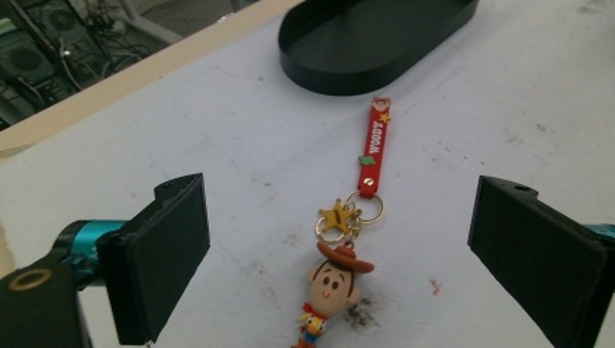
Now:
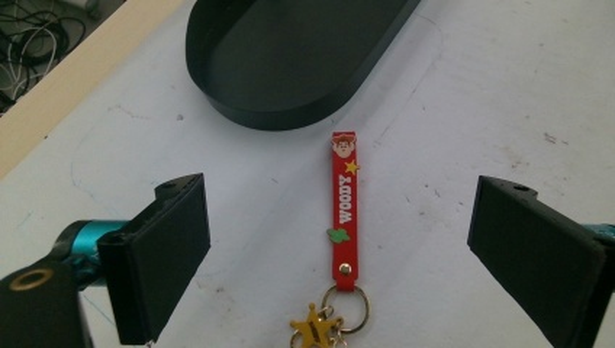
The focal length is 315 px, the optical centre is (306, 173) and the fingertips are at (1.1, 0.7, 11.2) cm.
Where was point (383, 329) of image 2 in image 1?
[392, 229]
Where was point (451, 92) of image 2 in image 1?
[467, 90]
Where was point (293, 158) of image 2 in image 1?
[340, 114]
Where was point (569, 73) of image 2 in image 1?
[560, 91]
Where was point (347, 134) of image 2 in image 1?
[384, 97]
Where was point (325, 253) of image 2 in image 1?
[354, 172]
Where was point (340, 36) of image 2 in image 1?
[388, 48]
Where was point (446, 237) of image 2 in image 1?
[451, 177]
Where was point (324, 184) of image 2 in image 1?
[361, 130]
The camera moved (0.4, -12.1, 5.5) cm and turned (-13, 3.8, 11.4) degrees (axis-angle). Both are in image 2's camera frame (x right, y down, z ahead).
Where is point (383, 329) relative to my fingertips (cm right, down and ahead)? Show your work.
Same point in image 1: (392, 229)
Lens distortion: small
Corrected for the turn = (392, 229) rotated by (13, -3.8, -11.4) degrees = (371, 141)
Shift in y = 141 - 329 = -188 px
Pixels from centre = 141 - 173 = -32 px
Depth = (focal length * move down - pixels from centre * move ahead) / shift = (315 * (-12.1) - (-32) * 5.5) / (-188) = (-3811.5 - (-176)) / (-188) = -3635.5 / (-188) = 19.3 cm
Right of the camera: about 4.8 cm
Down from the camera: about 9.7 cm
From the fingertips = (right, down, depth) - fingertips = (4.8, 9.7, 19.3) - (1.1, 0.7, 11.2) = (3.7, 9.0, 8.1) cm
Between the fingers? no
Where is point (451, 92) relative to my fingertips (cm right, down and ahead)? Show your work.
Same point in image 1: (467, 90)
Lens distortion: small
Corrected for the turn = (467, 90) rotated by (13, -3.8, -11.4) degrees = (428, -20)
Shift in y = -20 - 92 = -112 px
Pixels from centre = -20 - 173 = -193 px
Depth = (focal length * move down - pixels from centre * move ahead) / shift = (315 * (-12.1) - (-193) * 5.5) / (-112) = (-3811.5 - (-1061.5)) / (-112) = -2750 / (-112) = 24.6 cm
Right of the camera: about 11.5 cm
Down from the camera: about -6.4 cm
From the fingertips = (right, down, depth) - fingertips = (11.5, -6.4, 24.6) - (1.1, 0.7, 11.2) = (10.4, -7.1, 13.4) cm
Between the fingers? no
